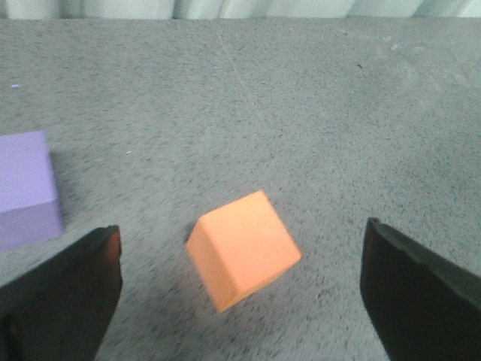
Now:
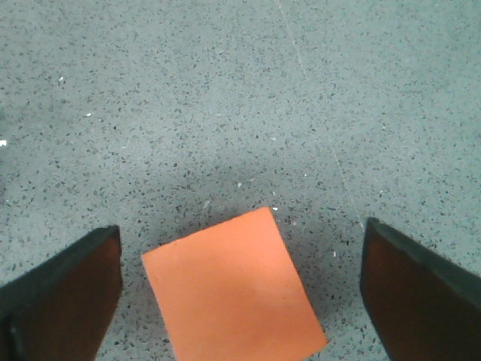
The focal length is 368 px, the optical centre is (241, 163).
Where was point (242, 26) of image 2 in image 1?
[220, 93]
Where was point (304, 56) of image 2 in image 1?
[261, 111]
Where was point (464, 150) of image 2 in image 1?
[364, 167]
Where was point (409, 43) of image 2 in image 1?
[324, 103]
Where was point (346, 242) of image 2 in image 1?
[301, 223]
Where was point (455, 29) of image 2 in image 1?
[351, 95]
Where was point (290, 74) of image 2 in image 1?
[254, 123]
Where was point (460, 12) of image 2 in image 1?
[353, 84]
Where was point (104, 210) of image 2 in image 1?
[149, 209]
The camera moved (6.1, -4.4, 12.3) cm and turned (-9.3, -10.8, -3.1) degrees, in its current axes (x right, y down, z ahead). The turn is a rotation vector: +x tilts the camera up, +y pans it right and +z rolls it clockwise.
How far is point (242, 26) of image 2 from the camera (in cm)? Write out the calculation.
In image 1: (220, 93)
Lens distortion: small
Corrected for the turn = (220, 93) rotated by (9.3, 10.8, 3.1) degrees = (296, 28)
Shift in x = 296 − 242 = 54 px
Pixels from centre = 296 − 241 = 55 px
Depth = (focal length × move right − pixels from centre × move ahead) ÷ shift = (368 × 6.1 − 55 × 12.3) ÷ 54 = (2244.8 − 676.5) ÷ 54 = 1568.3 ÷ 54 = 29.0 cm
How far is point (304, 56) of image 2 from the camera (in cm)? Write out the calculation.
In image 1: (261, 111)
Lens distortion: small
Corrected for the turn = (261, 111) rotated by (9.3, 10.8, 3.1) degrees = (339, 49)
Shift in x = 339 − 304 = 35 px
Pixels from centre = 339 − 241 = 98 px
Depth = (focal length × move right − pixels from centre × move ahead) ÷ shift = (368 × 6.1 − 98 × 12.3) ÷ 35 = (2244.8 − 1205.4) ÷ 35 = 1039.4 ÷ 35 = 29.7 cm
